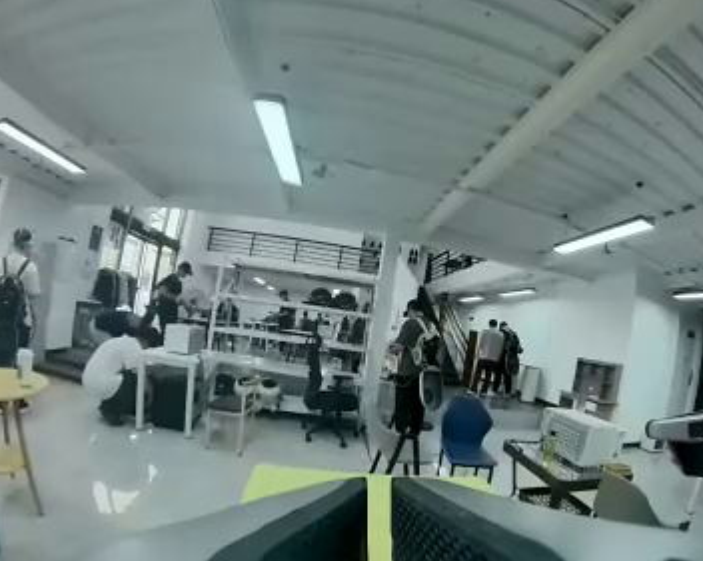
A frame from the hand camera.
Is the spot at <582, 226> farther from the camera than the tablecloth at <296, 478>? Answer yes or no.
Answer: yes
